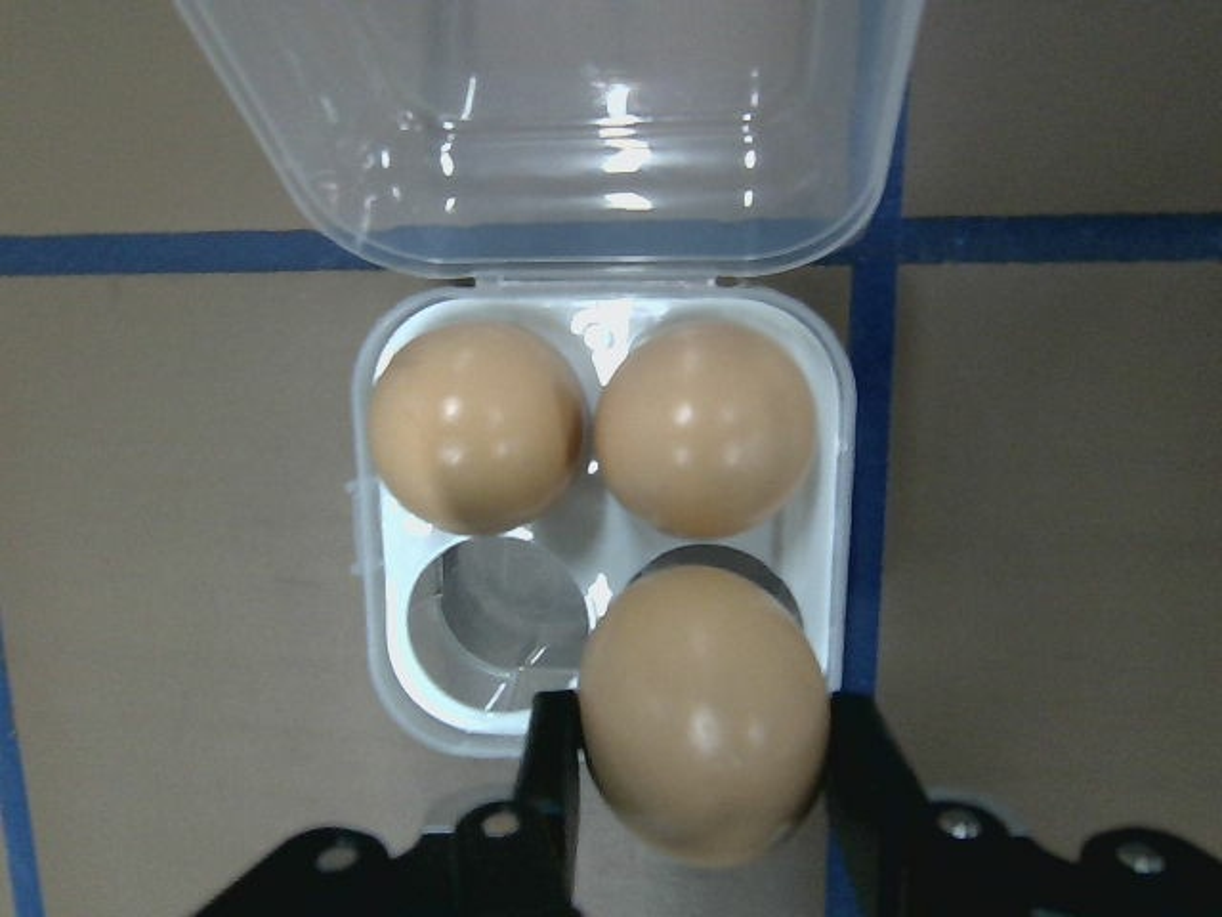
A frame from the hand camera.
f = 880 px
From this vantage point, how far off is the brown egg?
5.2 inches.

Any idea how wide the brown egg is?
1.6 inches.

